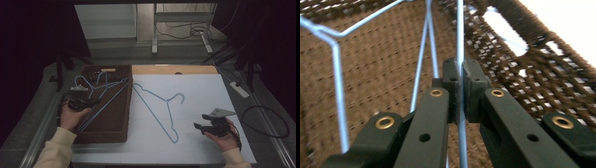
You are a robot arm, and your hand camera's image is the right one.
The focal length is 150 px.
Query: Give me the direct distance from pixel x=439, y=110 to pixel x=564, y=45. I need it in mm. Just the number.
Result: 150
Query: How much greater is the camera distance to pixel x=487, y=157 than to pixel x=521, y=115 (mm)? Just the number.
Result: 127
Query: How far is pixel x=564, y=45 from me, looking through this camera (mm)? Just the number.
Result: 146
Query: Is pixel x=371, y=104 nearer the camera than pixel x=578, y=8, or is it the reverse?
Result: pixel x=371, y=104
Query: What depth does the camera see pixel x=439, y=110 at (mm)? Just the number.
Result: 66
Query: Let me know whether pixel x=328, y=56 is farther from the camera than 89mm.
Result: Yes
